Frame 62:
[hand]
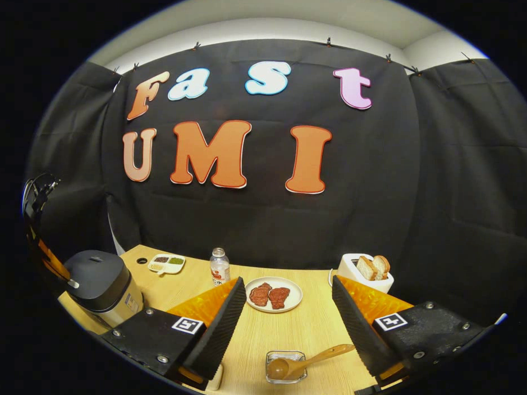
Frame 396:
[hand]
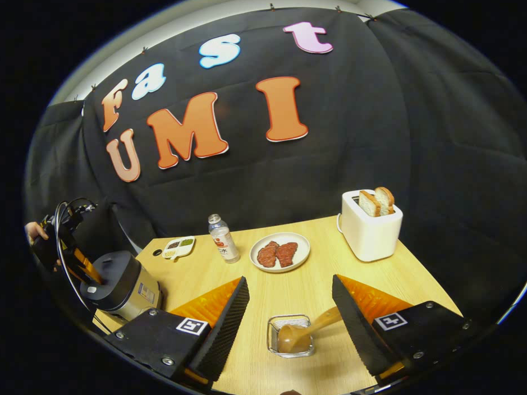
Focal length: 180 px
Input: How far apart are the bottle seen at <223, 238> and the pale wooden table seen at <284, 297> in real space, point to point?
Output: 27.6 centimeters.
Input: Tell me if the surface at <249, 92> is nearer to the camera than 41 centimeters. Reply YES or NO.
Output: NO.
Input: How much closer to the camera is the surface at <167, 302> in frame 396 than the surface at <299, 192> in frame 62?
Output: 28.3 centimeters.
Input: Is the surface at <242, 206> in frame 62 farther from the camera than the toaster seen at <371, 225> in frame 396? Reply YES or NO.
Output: YES.
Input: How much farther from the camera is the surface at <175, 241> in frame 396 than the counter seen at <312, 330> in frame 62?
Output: 46.4 centimeters.
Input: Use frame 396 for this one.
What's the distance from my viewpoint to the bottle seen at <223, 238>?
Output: 54.9 centimeters.
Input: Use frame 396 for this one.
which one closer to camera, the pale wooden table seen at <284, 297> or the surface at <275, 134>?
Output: The pale wooden table seen at <284, 297>.
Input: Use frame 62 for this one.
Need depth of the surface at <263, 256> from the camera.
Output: 77.5 centimeters.
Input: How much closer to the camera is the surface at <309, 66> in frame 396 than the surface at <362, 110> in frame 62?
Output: 10.0 centimeters.
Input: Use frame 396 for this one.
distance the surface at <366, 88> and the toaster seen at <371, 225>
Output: 62.5 centimeters.
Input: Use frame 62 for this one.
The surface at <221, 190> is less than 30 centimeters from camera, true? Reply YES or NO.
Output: NO.
